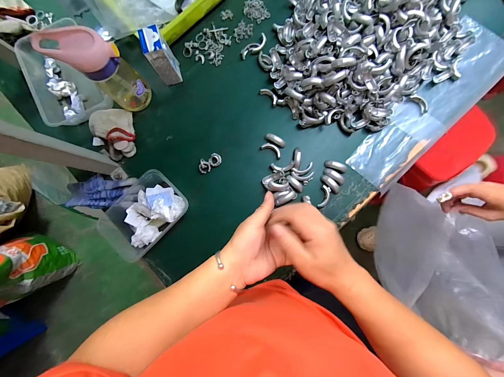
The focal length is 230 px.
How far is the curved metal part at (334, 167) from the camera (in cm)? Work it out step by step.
Edges: (324, 162), (347, 170)
Physical size ≈ 5.2 cm
Apparent size = √((347 − 324)² + (170 − 162)²) = 24 px
Distance = focal length × physical size ÷ apparent size = 230 × 5.2 ÷ 24 = 49.8 cm
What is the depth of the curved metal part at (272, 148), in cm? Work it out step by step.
Edges: (260, 146), (280, 157)
Physical size ≈ 5.0 cm
Apparent size = √((280 − 260)² + (157 − 146)²) = 23 px
Distance = focal length × physical size ÷ apparent size = 230 × 5.0 ÷ 23 = 50.0 cm
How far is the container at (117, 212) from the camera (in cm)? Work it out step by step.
Edges: (111, 246), (173, 185)
Physical size ≈ 18.0 cm
Apparent size = √((173 − 111)² + (246 − 185)²) = 87 px
Distance = focal length × physical size ÷ apparent size = 230 × 18.0 ÷ 87 = 47.6 cm
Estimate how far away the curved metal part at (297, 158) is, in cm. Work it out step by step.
Edges: (297, 147), (297, 169)
Physical size ≈ 4.6 cm
Apparent size = 169 − 147 = 22 px
Distance = focal length × physical size ÷ apparent size = 230 × 4.6 ÷ 22 = 48.1 cm
